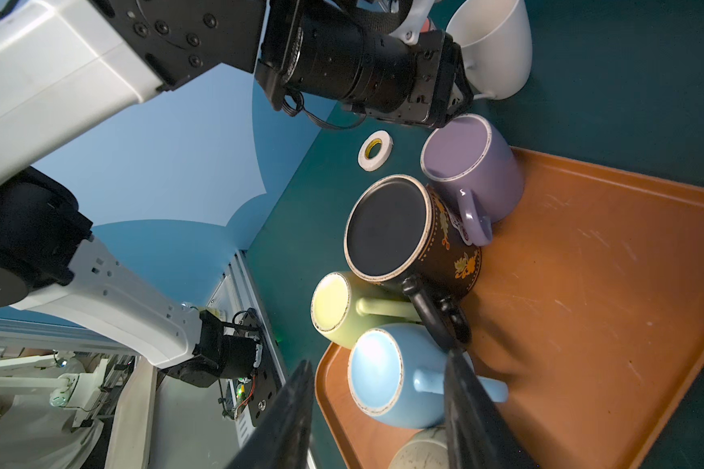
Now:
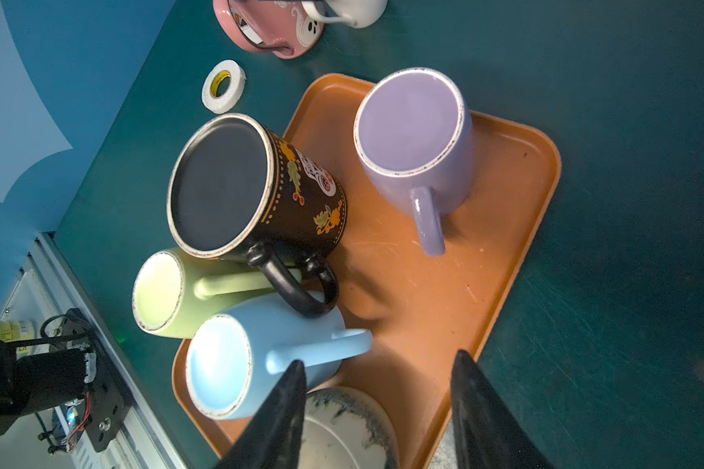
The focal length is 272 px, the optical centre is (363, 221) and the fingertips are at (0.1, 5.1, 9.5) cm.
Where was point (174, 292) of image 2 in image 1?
[342, 304]
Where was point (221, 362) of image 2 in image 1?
[378, 367]
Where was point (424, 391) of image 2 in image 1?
out of view
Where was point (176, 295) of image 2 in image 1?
[343, 307]
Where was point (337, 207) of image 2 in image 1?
[473, 256]
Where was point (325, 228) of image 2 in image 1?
[462, 273]
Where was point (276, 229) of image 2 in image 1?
[423, 268]
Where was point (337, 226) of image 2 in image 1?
[472, 274]
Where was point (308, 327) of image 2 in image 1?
[446, 360]
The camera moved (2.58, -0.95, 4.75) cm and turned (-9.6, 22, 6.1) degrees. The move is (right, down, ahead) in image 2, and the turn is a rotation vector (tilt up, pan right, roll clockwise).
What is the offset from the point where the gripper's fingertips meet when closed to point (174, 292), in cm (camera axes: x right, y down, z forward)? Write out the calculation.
In image 1: (342, 304)
Lens distortion: small
Corrected for the turn = (342, 304) rotated by (9.6, -22, -6.1) degrees = (239, 269)
Parallax in x = 239 − 174 = 65 px
Pixels from centre = 239 − 363 = -124 px
Depth = (focal length × move right − pixels from centre × move ahead) ÷ parallax = (272 × 2.58 − (-124) × 4.75) ÷ 65 = (701.76 − (-589)) ÷ 65 = 1290.76 ÷ 65 = 19.9 cm
Right of the camera ≈ -13.9 cm
Down from the camera ≈ 4.8 cm
Offset = (right, down, depth) − fingertips = (-13.9, 4.8, 19.9) − (0.1, 5.1, 9.5) = (-14.0, -0.3, 10.4) cm
Is that point where the fingertips would close? no
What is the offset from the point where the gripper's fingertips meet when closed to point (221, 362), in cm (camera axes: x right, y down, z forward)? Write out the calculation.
In image 1: (378, 367)
Lens distortion: small
Corrected for the turn = (378, 367) rotated by (9.6, -22, -6.1) degrees = (286, 320)
Parallax in x = 286 − 221 = 65 px
Pixels from centre = 286 − 363 = -77 px
Depth = (focal length × move right − pixels from centre × move ahead) ÷ parallax = (272 × 2.58 − (-77) × 4.75) ÷ 65 = (701.76 − (-365.75)) ÷ 65 = 1067.51 ÷ 65 = 16.4 cm
Right of the camera ≈ -8.6 cm
Down from the camera ≈ 8.0 cm
Offset = (right, down, depth) − fingertips = (-8.6, 8.0, 16.4) − (0.1, 5.1, 9.5) = (-8.7, 2.9, 6.9) cm
Is that point where the fingertips would close? no
